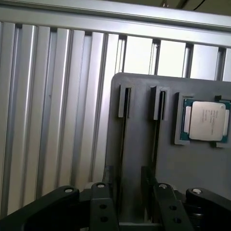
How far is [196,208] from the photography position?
0.096 m

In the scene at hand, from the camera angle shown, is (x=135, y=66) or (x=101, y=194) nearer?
(x=101, y=194)

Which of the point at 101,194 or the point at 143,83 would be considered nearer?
the point at 101,194

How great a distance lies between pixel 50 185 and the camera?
0.222 m

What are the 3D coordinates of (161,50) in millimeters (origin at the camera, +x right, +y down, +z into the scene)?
(53, -76, 224)

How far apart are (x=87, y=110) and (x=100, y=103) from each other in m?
0.017

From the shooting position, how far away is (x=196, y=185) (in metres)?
0.222

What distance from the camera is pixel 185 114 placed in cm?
20.7

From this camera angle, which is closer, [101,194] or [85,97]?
[101,194]

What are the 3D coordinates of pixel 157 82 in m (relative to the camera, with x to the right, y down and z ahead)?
(0.047, -0.038, 0.217)

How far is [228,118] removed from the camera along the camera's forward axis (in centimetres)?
20.8

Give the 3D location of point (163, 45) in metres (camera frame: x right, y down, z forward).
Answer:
(0.056, -0.083, 0.224)

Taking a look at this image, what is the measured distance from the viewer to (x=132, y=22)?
23.0 centimetres

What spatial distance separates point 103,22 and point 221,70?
151 mm

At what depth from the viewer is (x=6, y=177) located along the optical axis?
22.1 centimetres

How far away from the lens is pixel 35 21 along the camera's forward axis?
0.217 metres

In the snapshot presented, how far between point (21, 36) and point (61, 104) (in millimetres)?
92

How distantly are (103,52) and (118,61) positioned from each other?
2.0cm

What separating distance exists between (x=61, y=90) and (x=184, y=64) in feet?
0.492

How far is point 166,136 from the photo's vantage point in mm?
218

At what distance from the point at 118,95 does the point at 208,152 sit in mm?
124
